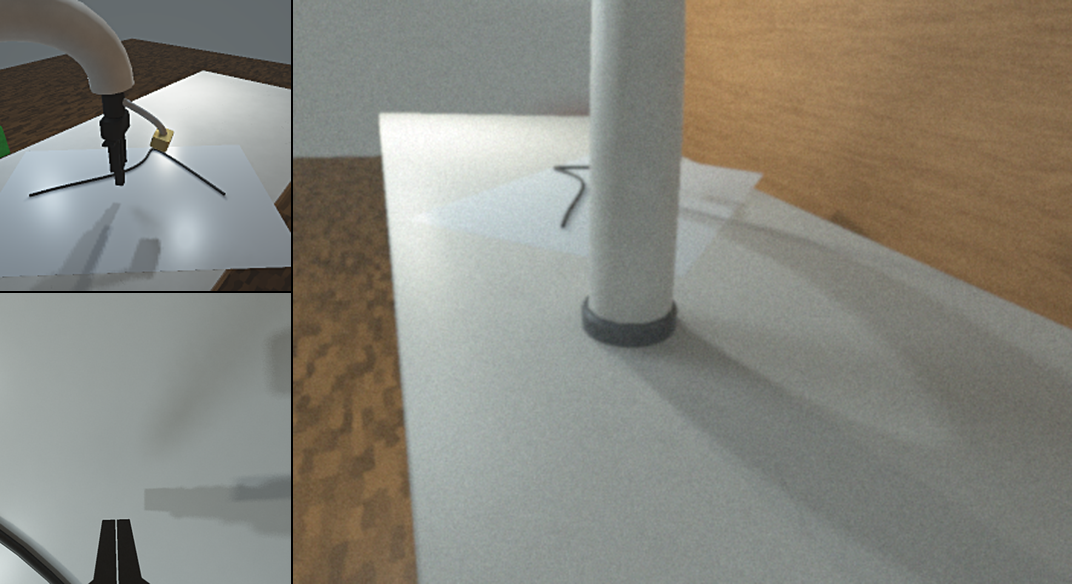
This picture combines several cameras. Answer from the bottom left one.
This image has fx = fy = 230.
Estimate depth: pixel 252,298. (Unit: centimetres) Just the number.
14.2
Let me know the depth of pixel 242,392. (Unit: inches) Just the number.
6.2
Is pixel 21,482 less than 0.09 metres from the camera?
No
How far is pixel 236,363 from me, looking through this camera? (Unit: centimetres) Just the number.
15.1
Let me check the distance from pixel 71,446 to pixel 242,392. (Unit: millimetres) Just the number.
118
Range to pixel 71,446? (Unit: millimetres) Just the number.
148
